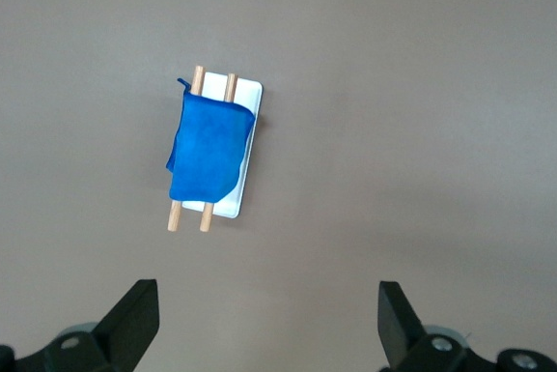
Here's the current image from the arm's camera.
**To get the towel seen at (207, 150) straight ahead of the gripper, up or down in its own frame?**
Up

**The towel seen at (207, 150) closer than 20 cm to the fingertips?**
No

